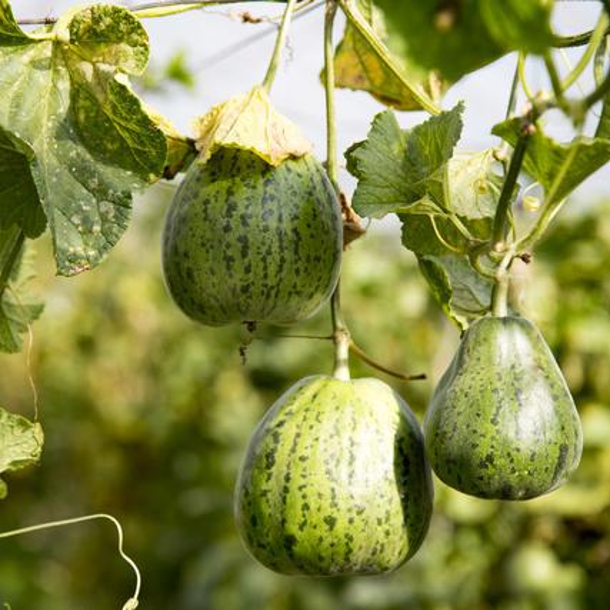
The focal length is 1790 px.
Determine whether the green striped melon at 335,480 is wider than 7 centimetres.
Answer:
Yes.
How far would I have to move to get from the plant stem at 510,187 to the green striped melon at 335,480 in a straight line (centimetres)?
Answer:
24.5 centimetres.
